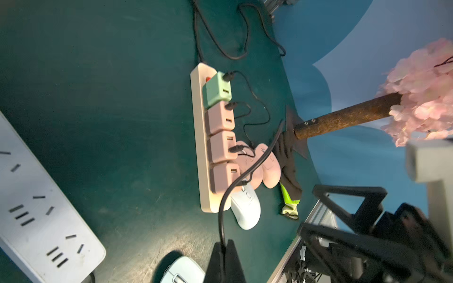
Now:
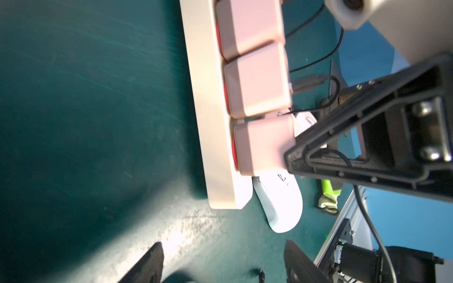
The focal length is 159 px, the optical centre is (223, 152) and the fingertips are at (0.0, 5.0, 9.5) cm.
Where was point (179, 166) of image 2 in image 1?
[177, 185]
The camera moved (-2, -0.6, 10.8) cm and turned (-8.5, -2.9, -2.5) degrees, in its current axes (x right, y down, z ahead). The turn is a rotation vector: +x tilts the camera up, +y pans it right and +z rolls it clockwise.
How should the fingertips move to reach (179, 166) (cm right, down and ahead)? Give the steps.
In image 1: (177, 185)
Lens distortion: small
Without the rotation = (177, 185) rotated by (8.5, 2.9, 2.5) degrees = (186, 159)
Disparity in x = 186 − 179 = 7 px, too small to triangulate
Depth ≈ 14.7 cm
Right of the camera = (x − centre x) × depth ÷ focal length = (179 − 223) × 14.7 ÷ 159 = -4.1 cm
Down from the camera = (y − centre y) × depth ÷ focal length = (166 − 152) × 14.7 ÷ 159 = 1.3 cm
Offset = (right, down, depth) − fingertips = (-4.1, 1.3, 14.7) − (0.0, 5.0, 9.5) = (-4.1, -3.7, 5.2) cm
Between the fingers? no
